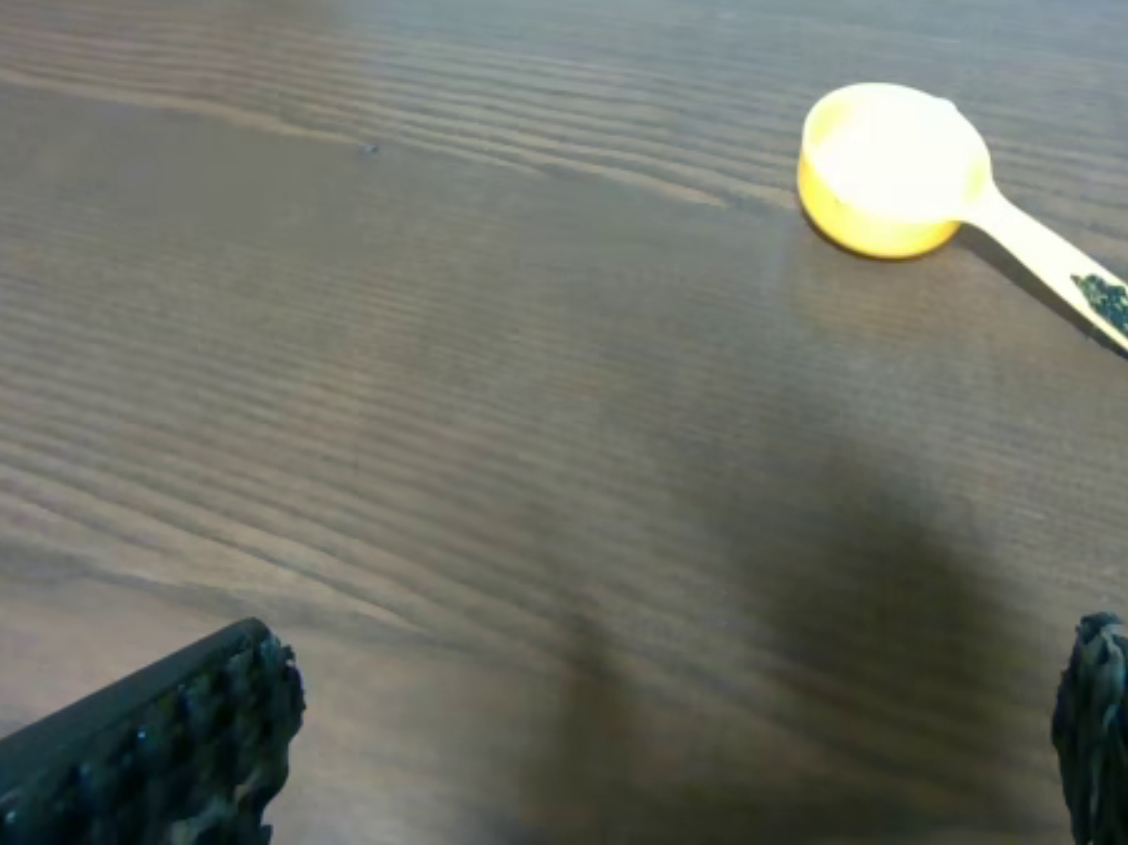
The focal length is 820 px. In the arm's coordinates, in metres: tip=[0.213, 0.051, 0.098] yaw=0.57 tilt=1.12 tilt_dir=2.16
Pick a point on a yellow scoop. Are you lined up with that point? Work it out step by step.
Yellow scoop: pixel (893, 171)
Spot straight below the gripper: (695, 842)
Error right in the image ≈ 0.068 m
Error up in the image ≈ 0.197 m
Image right, in the arm's axes = (cos(yaw), sin(yaw)) = (cos(0.57), sin(0.57)) = (0.842, 0.540)
Image up, in the arm's axes = (-sin(yaw), cos(yaw)) = (-0.540, 0.842)
Move = error right × image right + error up × image up = 0.068 × (0.842, 0.540) + 0.197 × (-0.540, 0.842) = (-0.049, 0.203) m
New position = tip + move = (0.213, 0.051) + (-0.049, 0.203) = (0.164, 0.254) m
Length of the move = √((-0.049)² + 0.203²) = 0.209 m
Lined up (within 0.02 m)? 0.209 ≥ 0.02, so no
